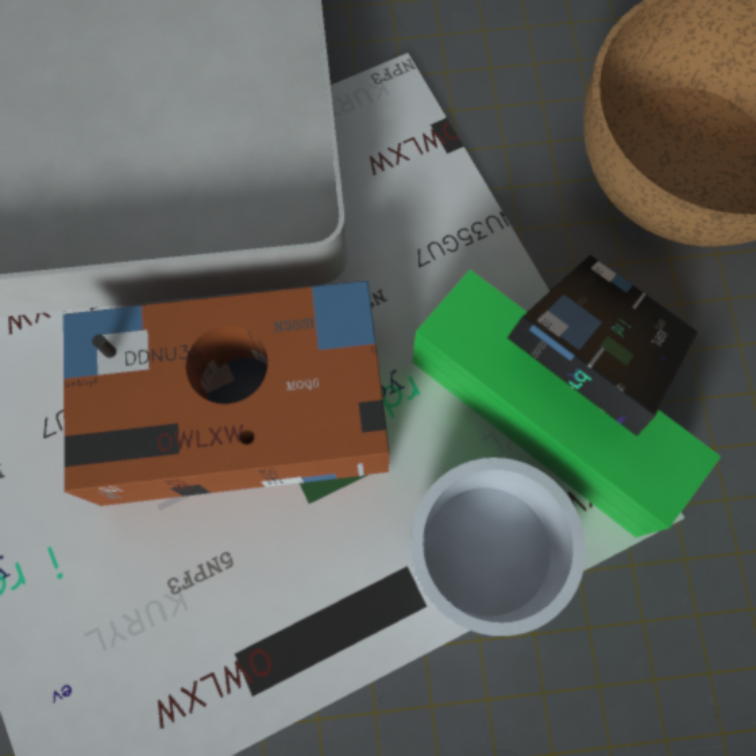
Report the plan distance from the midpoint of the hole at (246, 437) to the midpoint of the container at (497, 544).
Around 0.091 meters.

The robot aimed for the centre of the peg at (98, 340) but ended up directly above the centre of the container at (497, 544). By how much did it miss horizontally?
Around 0.149 meters.

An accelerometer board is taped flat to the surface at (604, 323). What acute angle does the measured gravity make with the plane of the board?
Around 49 degrees.

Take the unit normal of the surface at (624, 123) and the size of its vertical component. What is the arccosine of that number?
Around 0 degrees.

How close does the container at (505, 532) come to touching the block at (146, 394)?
Around 0.017 meters.

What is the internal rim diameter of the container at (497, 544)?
Around 0.050 meters.

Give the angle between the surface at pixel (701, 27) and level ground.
Around 78 degrees.

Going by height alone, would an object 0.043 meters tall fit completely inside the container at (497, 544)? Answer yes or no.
No.

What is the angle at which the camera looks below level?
Around 74 degrees.

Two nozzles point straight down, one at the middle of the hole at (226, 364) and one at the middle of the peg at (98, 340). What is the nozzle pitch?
Around 0.041 meters.

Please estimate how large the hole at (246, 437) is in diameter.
Around 0.005 meters.

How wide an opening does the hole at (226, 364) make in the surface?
Around 0.029 meters.

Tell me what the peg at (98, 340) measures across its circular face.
Around 0.005 meters.

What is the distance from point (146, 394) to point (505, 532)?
Around 0.138 meters.

